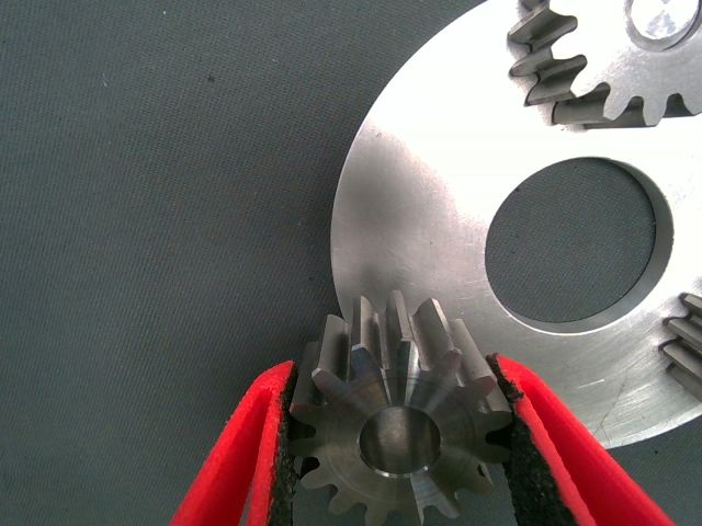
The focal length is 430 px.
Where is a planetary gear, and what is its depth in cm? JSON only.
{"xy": [400, 438], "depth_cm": 8.0}
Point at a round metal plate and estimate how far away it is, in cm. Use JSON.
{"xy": [427, 208], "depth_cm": 11.0}
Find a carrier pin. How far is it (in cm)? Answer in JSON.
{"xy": [664, 16], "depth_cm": 7.3}
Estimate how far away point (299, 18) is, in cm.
10.4
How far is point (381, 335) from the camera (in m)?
0.09
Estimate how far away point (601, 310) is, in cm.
12.2
